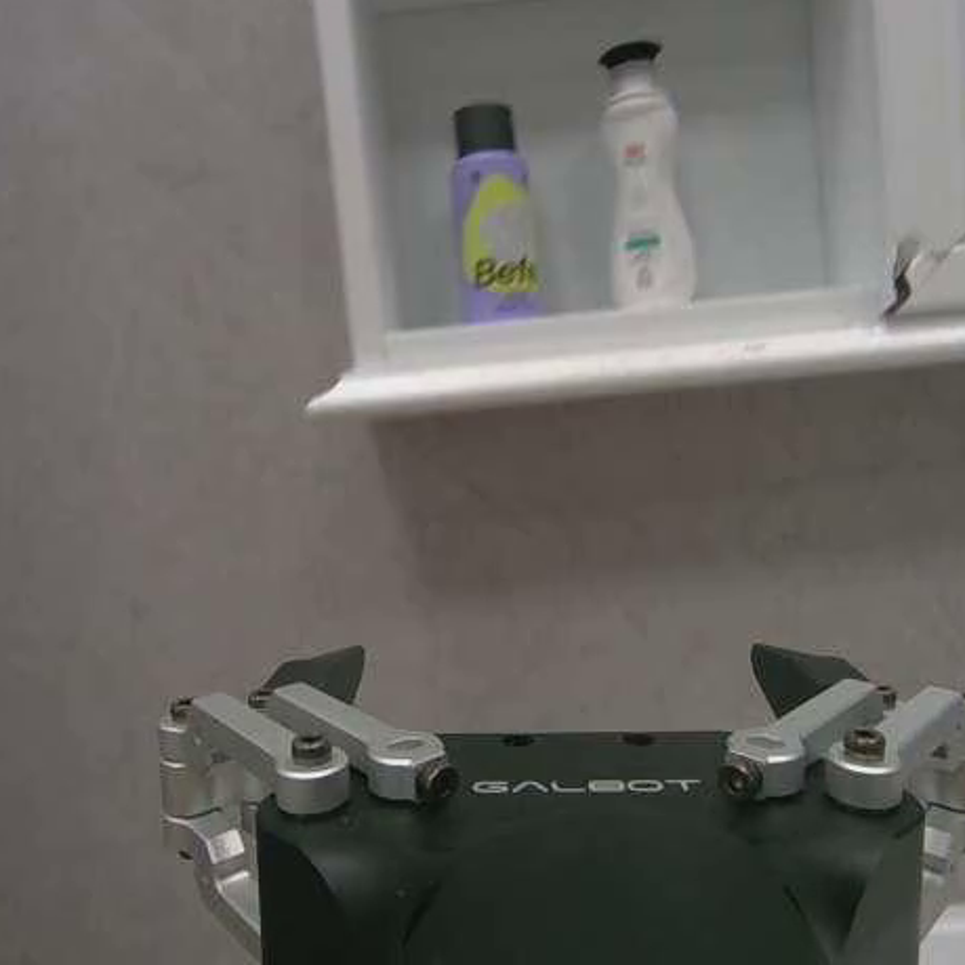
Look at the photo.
In this image, is the lilac black-capped bottle at pixel (493, 198) narrower than 3 inches? (Y/N) Y
how long the lilac black-capped bottle at pixel (493, 198) in real life 4.6 inches
What's the camera's distance to the lilac black-capped bottle at pixel (493, 198)? 17.4 inches
I want to know how far the black cap at pixel (482, 122) is from the camera. 17.5 inches
